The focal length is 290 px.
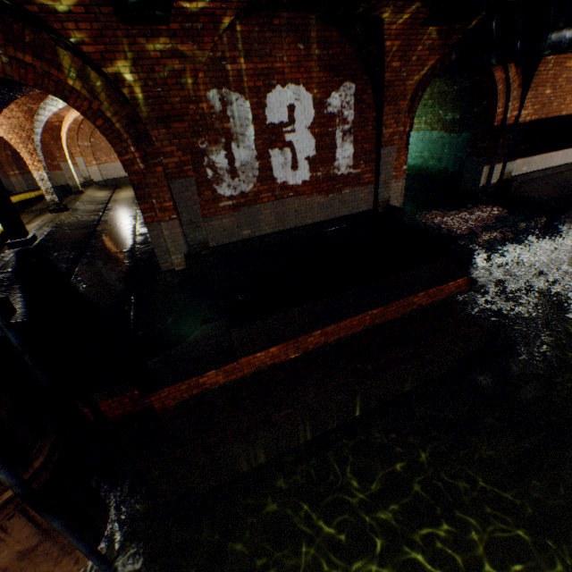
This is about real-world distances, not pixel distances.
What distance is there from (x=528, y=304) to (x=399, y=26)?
29.6 ft

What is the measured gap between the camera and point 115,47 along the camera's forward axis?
12.9ft

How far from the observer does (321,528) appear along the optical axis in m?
6.47

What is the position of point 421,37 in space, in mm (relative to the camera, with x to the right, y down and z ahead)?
(2598, -4777, 5488)

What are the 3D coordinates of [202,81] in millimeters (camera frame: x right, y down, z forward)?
(-1512, -3696, 5176)

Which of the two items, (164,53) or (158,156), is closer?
(164,53)

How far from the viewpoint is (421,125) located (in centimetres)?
1141

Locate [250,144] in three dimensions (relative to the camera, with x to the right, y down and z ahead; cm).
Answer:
(-74, -295, 596)

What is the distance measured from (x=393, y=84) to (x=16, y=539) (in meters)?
9.00

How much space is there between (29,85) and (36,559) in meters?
6.16

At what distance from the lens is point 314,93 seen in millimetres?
6035

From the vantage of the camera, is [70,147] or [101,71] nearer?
[101,71]

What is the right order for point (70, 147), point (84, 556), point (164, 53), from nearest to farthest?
point (84, 556)
point (164, 53)
point (70, 147)

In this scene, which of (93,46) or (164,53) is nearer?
(93,46)

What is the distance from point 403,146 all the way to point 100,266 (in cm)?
912

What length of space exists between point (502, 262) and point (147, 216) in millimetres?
9202

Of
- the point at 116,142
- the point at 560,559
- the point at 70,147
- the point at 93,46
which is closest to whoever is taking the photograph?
the point at 93,46

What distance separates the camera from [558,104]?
9.15m

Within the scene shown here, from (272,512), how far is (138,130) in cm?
845

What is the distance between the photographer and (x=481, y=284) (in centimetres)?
762

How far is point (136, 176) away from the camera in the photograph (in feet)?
17.8

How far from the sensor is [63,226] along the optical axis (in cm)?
1157

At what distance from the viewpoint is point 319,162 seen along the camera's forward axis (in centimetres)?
673
